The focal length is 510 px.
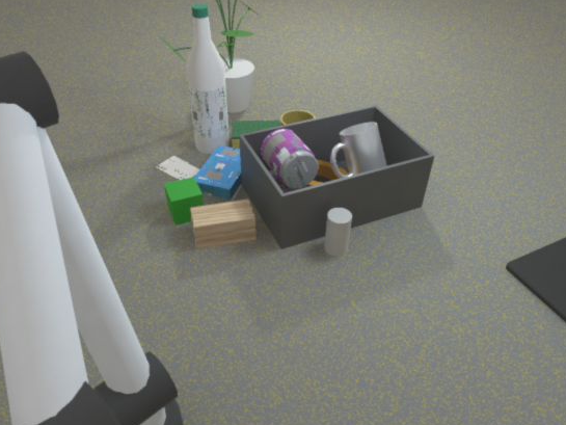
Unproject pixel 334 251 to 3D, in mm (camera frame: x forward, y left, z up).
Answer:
(875, -90, -69)

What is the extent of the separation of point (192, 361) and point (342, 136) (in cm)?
47.9

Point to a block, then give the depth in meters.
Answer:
(223, 223), 0.868 meters

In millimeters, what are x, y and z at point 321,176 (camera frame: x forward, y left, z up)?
(1056, -81, 75)

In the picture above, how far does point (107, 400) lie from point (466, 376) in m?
0.478

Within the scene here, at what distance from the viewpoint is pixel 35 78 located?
411mm

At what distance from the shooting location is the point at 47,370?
323mm

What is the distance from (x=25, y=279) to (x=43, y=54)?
1358 mm

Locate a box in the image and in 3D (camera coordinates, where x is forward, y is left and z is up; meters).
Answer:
(220, 174), at (1.016, 0.124, 0.076)

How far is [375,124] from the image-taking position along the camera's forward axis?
941 mm

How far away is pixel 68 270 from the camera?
1.547 feet

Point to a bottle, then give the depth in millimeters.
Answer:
(207, 86), 1015 millimeters

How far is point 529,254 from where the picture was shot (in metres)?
0.875

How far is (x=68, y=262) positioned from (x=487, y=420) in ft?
1.812

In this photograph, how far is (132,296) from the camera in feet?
2.652

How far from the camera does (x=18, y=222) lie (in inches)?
14.17

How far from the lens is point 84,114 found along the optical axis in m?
1.237
